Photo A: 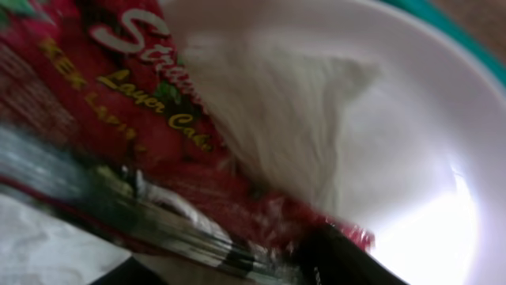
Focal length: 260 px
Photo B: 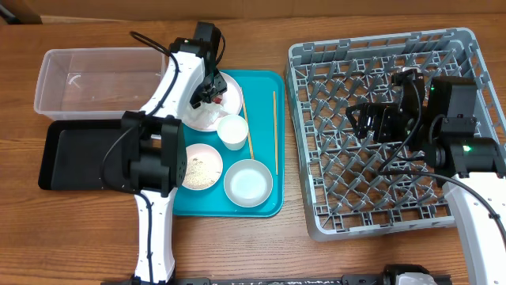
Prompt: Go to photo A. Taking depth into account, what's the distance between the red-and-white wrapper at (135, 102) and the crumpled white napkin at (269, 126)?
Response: They're about 5 cm apart.

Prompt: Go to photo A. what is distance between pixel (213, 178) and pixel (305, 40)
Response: My estimate is 6 cm.

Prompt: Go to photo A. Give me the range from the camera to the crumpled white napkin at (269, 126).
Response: The depth is 9 cm.

